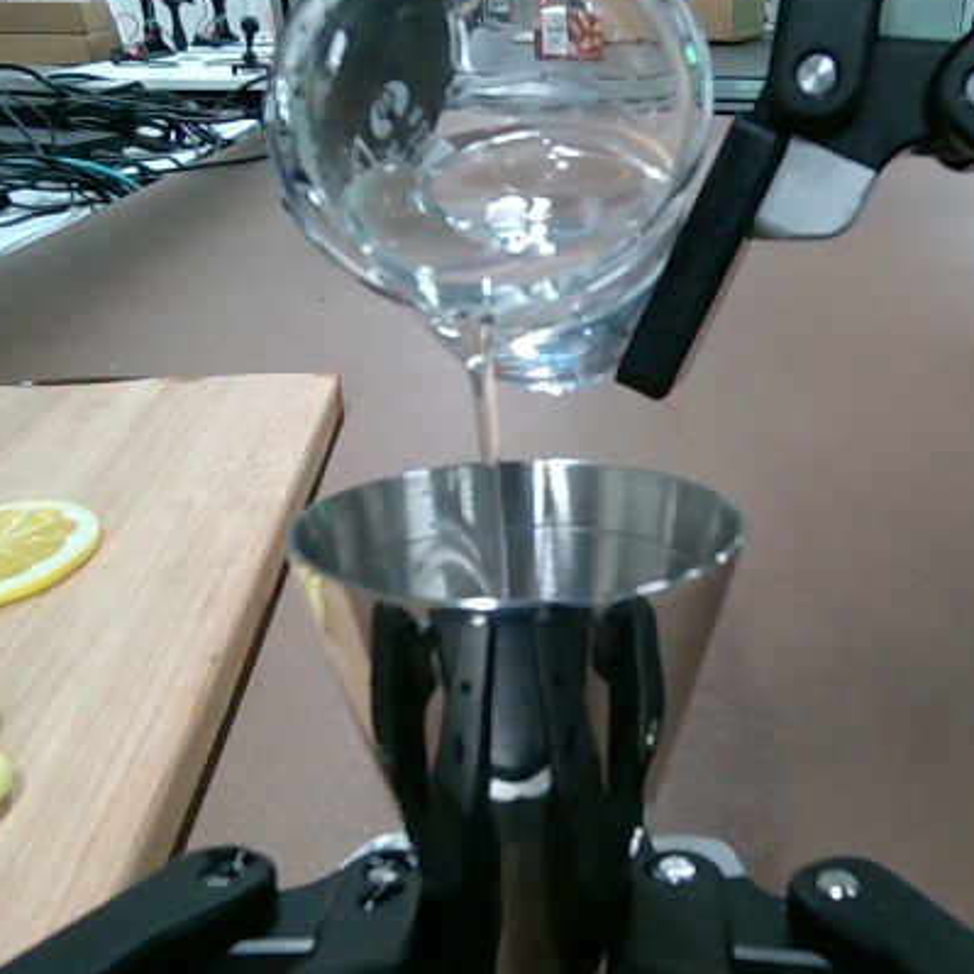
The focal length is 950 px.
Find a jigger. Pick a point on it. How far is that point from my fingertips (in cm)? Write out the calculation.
Where the fingertips would meet: pixel (566, 800), depth ~ 16.4 cm
Jigger: pixel (516, 613), depth ~ 9.0 cm
Forward = object depth - fingertip depth = 9.0 - 16.4 = -7.4 cm
Right of the fingertips ~ 0.0 cm
Down from the fingertips ~ -4.6 cm
Distance = sqrt(forward**2 + right**2 + down**2) = sqrt((-7.4)**2 + 0.0**2 + (-4.6)**2) = 8.7 cm
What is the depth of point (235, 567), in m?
0.28
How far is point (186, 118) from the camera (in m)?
1.12
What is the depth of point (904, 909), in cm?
10.0
